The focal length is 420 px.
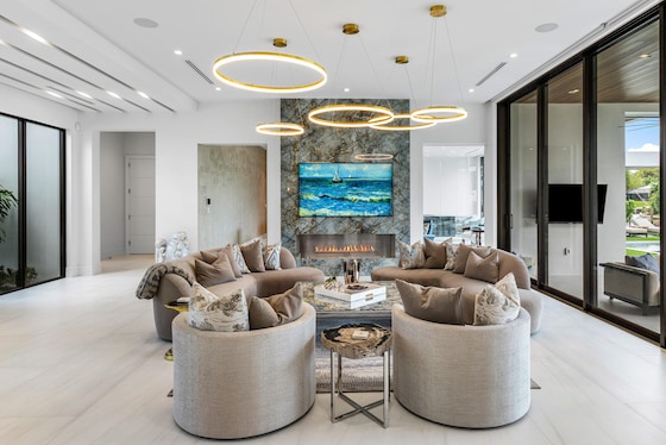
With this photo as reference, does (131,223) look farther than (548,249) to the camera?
Yes

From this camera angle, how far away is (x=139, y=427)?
274cm

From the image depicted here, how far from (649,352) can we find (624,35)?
3.35 meters

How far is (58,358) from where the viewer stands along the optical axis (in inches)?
157

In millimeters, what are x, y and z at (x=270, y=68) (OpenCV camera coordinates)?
(-911, -2268, 6231)

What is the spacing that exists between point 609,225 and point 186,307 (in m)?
4.80

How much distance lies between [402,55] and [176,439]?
5.05 m

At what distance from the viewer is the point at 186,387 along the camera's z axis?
264 centimetres

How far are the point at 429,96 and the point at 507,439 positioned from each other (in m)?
6.67

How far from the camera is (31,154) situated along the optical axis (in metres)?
7.48

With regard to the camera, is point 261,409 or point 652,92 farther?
point 652,92

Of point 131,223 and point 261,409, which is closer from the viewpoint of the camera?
point 261,409

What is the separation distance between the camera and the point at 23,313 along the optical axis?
221 inches

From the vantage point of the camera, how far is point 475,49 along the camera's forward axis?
5373 mm

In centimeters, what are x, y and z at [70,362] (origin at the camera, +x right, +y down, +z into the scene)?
(-231, 123, 389)

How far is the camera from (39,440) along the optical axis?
263 cm

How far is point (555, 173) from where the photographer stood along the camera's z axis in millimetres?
6080

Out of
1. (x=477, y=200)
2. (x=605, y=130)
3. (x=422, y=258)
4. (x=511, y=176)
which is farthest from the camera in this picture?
(x=477, y=200)

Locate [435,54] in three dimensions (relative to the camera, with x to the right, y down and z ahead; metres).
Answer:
(1.38, -2.25, 5.56)

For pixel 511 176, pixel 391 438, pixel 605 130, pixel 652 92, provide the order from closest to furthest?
pixel 391 438
pixel 652 92
pixel 605 130
pixel 511 176

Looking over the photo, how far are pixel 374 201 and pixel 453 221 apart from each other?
4282mm

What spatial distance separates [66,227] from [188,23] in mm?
5528

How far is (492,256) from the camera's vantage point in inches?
203
